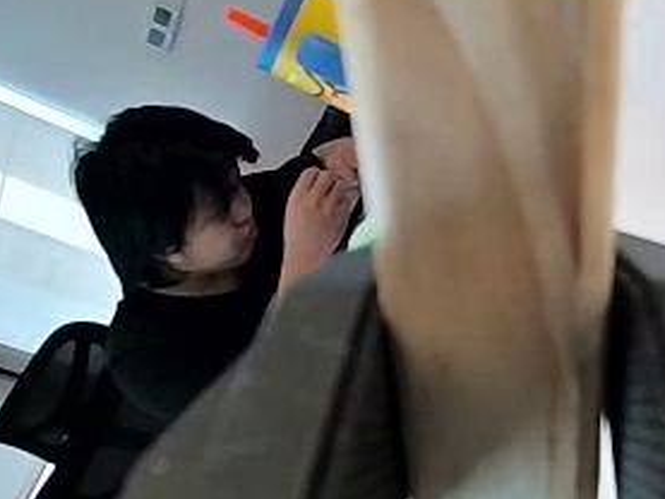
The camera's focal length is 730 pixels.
the point at (x=130, y=245) observed depth:
108 centimetres
estimated depth of the point at (x=558, y=339):
7 centimetres
camera range to the point at (x=399, y=152):
7 centimetres
distance camera to the point at (x=361, y=101):
7 centimetres
